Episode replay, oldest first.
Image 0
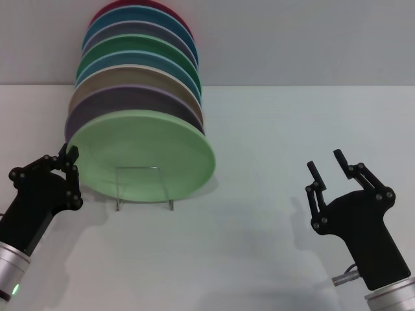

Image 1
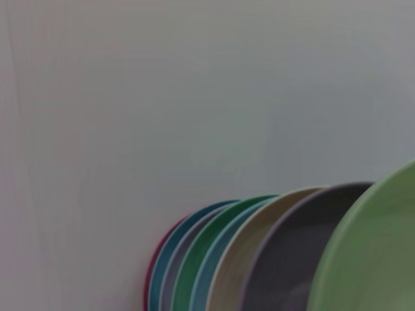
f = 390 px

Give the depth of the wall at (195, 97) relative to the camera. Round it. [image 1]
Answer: about 0.45m
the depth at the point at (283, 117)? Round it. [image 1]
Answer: about 0.43m
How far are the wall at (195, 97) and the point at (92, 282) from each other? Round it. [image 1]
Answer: about 0.23m
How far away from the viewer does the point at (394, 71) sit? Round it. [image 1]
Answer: about 0.43m
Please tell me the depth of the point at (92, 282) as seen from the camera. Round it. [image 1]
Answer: about 0.41m
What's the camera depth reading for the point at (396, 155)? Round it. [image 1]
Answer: about 0.42m
